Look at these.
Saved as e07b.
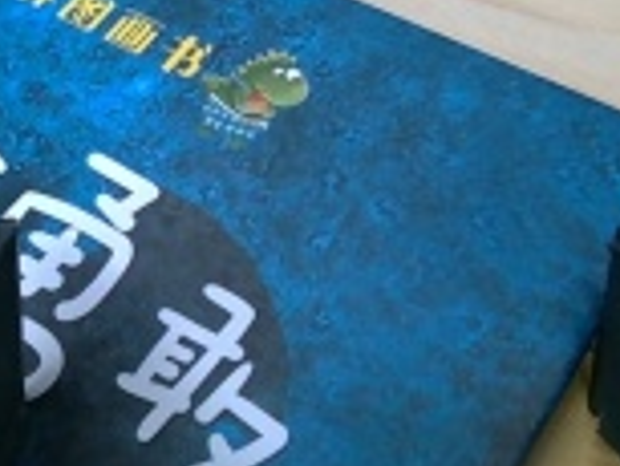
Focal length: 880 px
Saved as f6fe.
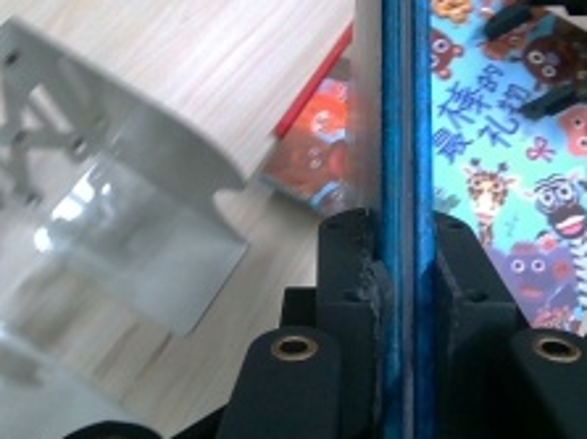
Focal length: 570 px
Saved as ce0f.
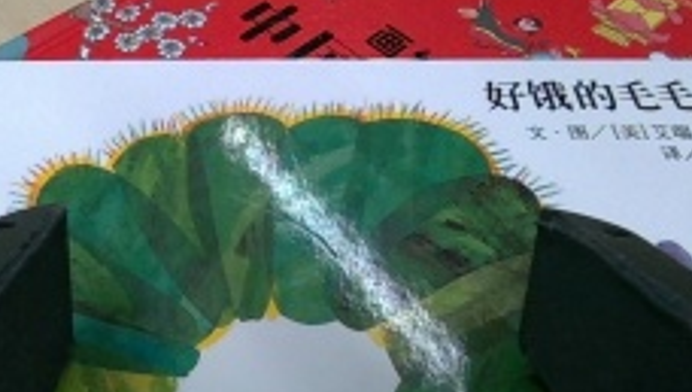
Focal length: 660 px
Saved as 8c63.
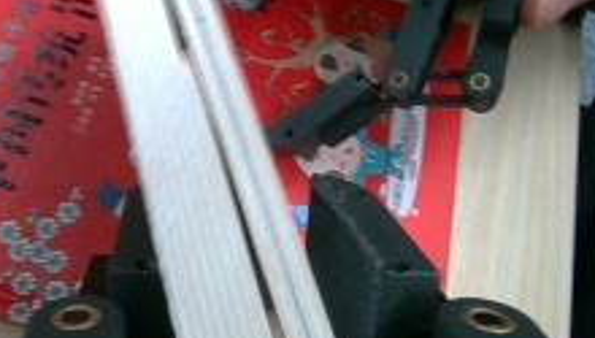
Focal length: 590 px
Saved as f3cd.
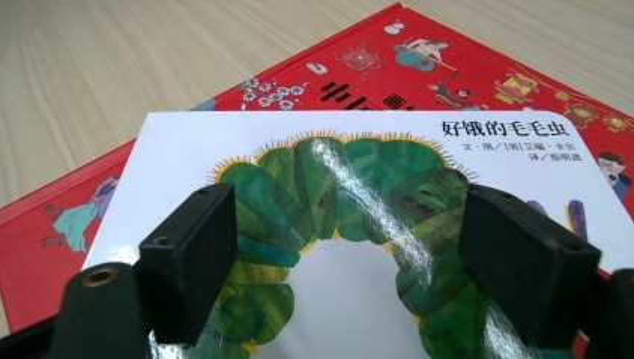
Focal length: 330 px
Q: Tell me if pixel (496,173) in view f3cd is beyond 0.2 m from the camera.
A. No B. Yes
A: A
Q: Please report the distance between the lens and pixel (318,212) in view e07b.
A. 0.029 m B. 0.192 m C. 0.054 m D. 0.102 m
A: D
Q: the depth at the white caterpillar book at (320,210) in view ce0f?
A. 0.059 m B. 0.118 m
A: B
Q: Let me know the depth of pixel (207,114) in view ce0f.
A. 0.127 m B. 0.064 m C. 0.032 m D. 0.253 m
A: A
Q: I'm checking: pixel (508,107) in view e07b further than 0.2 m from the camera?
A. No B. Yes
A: A
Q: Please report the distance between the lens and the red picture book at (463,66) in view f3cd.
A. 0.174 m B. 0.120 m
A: A
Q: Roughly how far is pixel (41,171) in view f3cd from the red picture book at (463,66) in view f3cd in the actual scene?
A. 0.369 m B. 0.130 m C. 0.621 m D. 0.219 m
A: D
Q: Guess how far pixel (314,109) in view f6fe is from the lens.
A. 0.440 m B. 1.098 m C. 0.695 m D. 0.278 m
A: A
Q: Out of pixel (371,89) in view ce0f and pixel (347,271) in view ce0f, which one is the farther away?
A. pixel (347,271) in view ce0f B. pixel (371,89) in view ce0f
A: B
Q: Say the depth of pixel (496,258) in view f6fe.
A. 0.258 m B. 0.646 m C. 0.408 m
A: C
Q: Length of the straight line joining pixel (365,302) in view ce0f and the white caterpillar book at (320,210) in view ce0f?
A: 0.019 m
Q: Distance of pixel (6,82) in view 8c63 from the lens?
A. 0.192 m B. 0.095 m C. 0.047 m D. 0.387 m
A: A
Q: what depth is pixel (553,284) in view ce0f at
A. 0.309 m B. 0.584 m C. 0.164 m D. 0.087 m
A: D
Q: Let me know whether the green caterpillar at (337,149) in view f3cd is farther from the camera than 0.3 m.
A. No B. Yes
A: A
